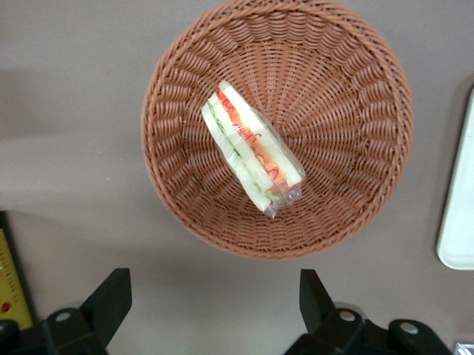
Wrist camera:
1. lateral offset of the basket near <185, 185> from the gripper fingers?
Something like 54 mm left.
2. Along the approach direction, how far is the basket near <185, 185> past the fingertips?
About 206 mm, forward only.
